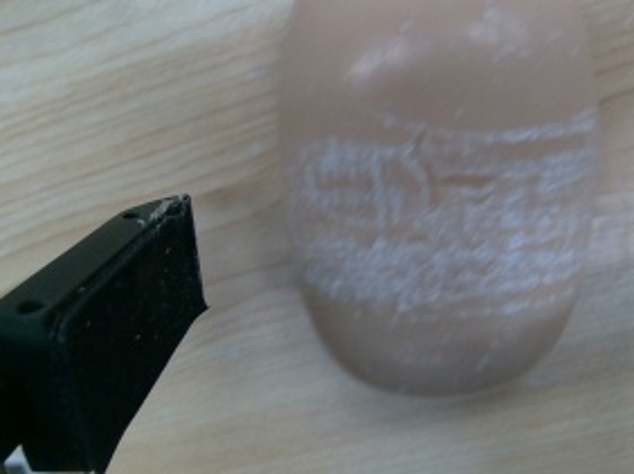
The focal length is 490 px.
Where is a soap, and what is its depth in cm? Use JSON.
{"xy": [441, 160], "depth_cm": 7.3}
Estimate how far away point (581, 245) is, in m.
0.082
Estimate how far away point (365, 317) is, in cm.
8.1
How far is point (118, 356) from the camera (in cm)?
6.7
